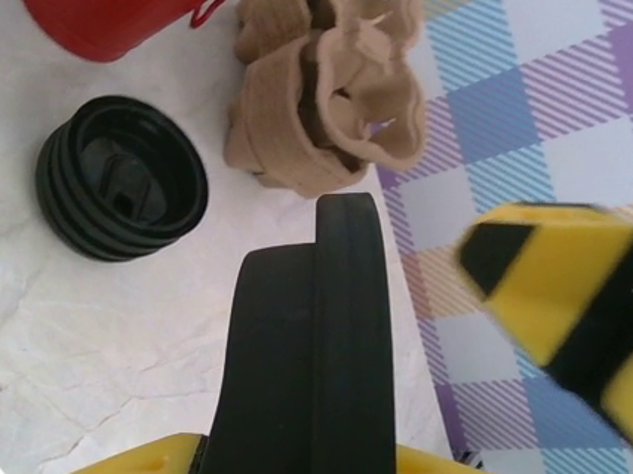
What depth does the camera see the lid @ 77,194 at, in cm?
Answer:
Around 29.0 cm.
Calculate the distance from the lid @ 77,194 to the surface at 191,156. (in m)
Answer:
Around 0.081 m.
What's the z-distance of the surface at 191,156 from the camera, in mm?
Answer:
Around 350 mm.
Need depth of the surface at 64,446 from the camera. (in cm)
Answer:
Around 30.5 cm.
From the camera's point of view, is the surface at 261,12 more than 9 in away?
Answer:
Yes.
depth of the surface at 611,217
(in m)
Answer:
Around 0.201 m.
